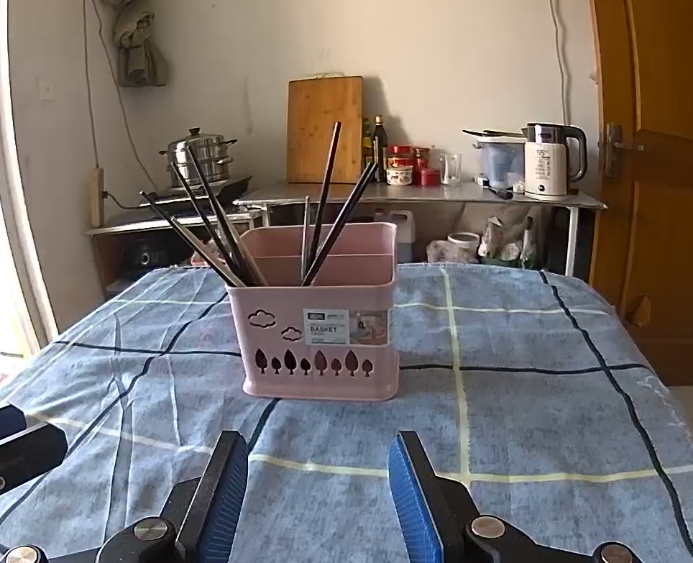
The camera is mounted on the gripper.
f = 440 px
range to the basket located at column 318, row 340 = 38 cm
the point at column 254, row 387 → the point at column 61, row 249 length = 140 cm
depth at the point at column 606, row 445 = 29 cm
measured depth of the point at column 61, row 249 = 140 cm
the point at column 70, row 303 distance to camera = 146 cm
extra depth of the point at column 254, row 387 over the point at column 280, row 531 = 16 cm
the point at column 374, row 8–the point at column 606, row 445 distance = 178 cm
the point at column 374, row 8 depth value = 156 cm
